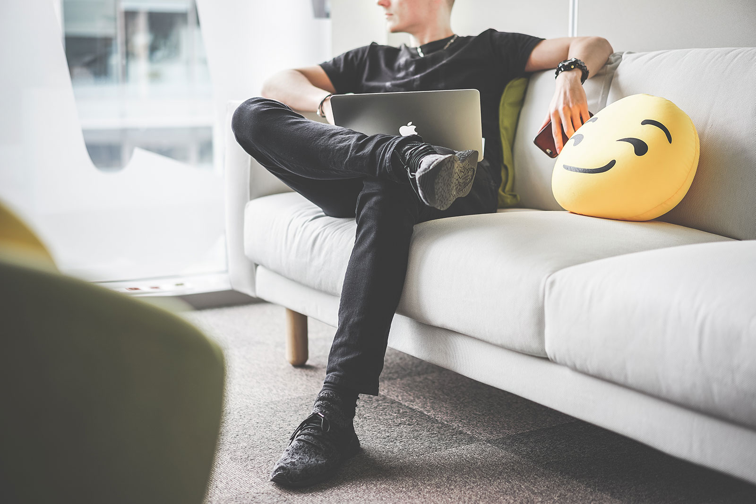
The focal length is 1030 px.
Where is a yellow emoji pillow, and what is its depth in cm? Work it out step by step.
Position in the image: (628, 161)
Opposite edges: (555, 197), (695, 126)
Apparent size = √((695 − 555)² + (197 − 126)²) = 157 px
True size ≈ 31.6 cm
Depth = focal length × true size ÷ apparent size = 1030 × 31.6 ÷ 157 = 207.3 cm
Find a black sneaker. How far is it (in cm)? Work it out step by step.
Position in the image: (316, 449)
Opposite edges: (278, 483), (350, 419)
Apparent size = √((350 − 278)² + (483 − 419)²) = 96 px
True size ≈ 18.7 cm
Depth = focal length × true size ÷ apparent size = 1030 × 18.7 ÷ 96 = 200.6 cm
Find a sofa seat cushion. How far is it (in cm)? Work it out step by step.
Position in the image: (456, 260)
Opposite edges: (248, 249), (720, 238)
Apparent size = √((720 − 248)² + (249 − 238)²) = 472 px
True size ≈ 92.7 cm
Depth = focal length × true size ÷ apparent size = 1030 × 92.7 ÷ 472 = 202.3 cm
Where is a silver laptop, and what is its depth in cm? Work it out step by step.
Position in the image: (416, 116)
Opposite edges: (331, 107), (479, 122)
Apparent size = √((479 − 331)² + (122 − 107)²) = 149 px
True size ≈ 32.7 cm
Depth = focal length × true size ÷ apparent size = 1030 × 32.7 ÷ 149 = 226.0 cm
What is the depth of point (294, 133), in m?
2.19
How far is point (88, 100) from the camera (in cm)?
309.8
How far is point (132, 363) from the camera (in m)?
1.33
